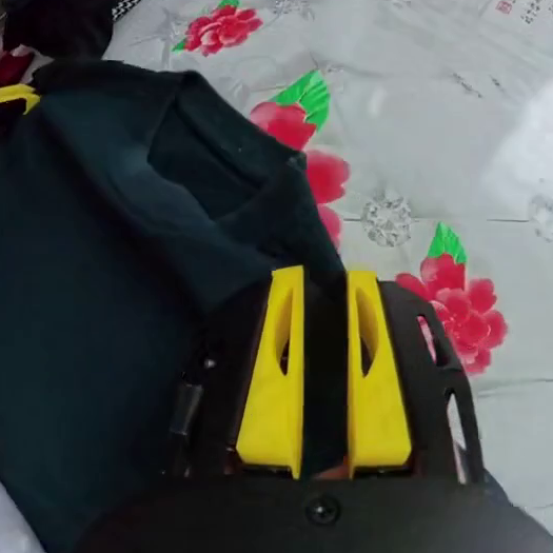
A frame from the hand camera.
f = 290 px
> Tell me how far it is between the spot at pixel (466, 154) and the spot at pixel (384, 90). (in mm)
102
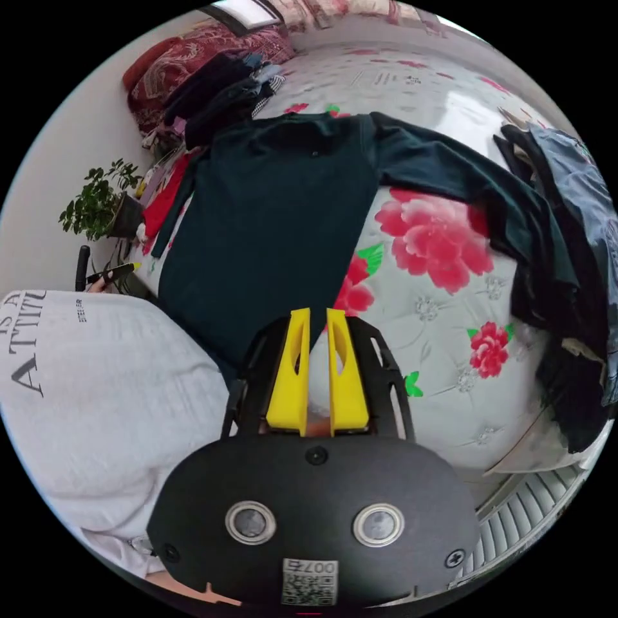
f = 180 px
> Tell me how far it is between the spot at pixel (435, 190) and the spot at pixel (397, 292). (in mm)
242
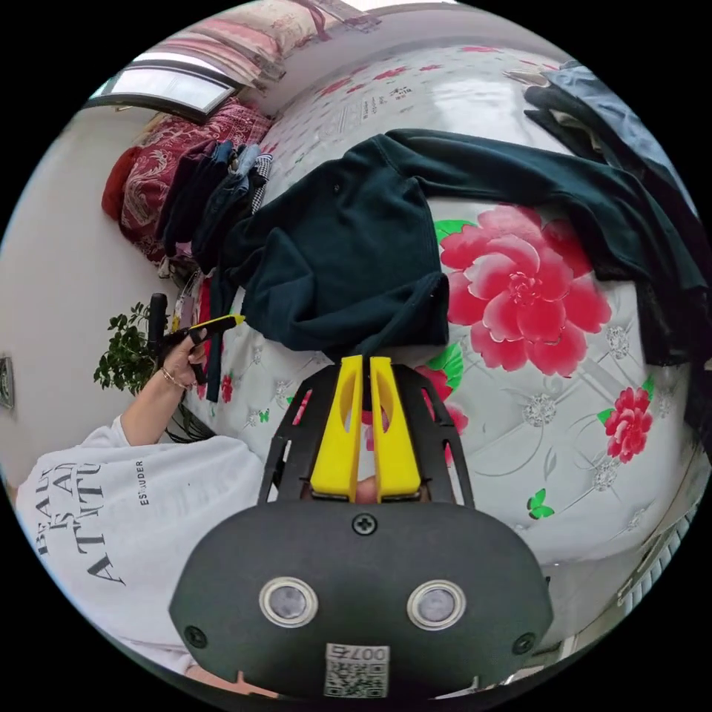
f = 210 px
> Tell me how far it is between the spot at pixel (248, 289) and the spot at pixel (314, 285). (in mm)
260
